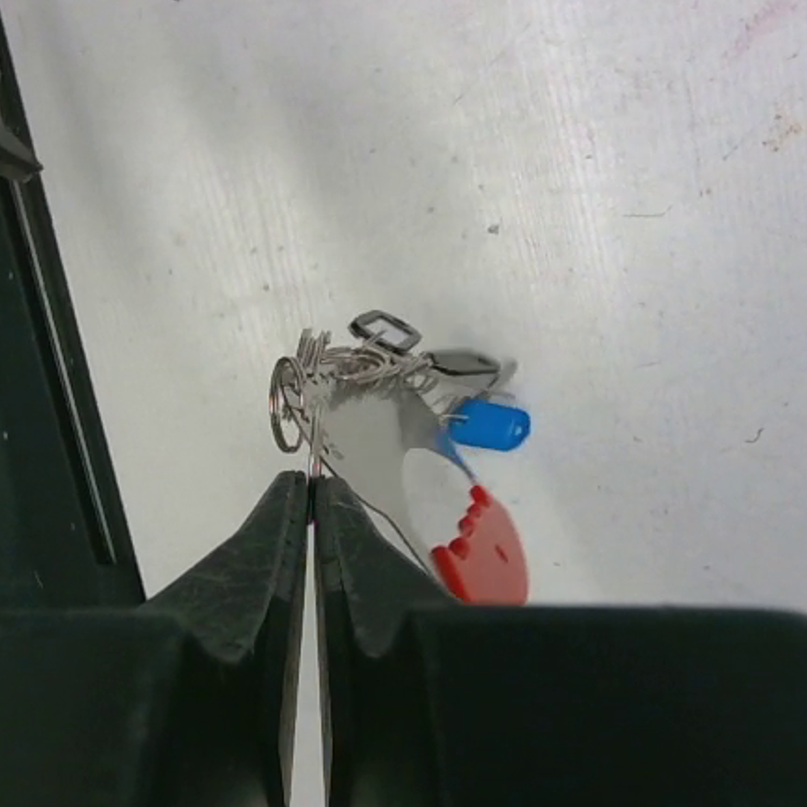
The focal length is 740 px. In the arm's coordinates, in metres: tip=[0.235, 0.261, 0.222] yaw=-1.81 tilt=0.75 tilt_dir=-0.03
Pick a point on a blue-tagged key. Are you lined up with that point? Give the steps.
Blue-tagged key: at (481, 423)
Spot straight below the gripper: (399, 380)
Gap right in the picture ~ 0.040 m
Gap up in the picture ~ -0.017 m
Picture right, in the arm's axes = (cos(yaw), sin(yaw)) = (cos(-1.81), sin(-1.81)) = (-0.237, -0.972)
Picture up, in the arm's axes = (-sin(yaw), cos(yaw)) = (0.972, -0.237)
Move = gap right * picture right + gap up * picture up = 0.040 * (-0.237, -0.972) + (-0.017) * (0.972, -0.237) = (-0.026, -0.035) m
Target = tip + move = (0.235, 0.261) + (-0.026, -0.035) = (0.209, 0.226) m
Distance to move = sqrt((-0.026)**2 + (-0.035)**2) = 0.044 m
Lined up (within 0.02 m)? 0.044 >= 0.02, so no
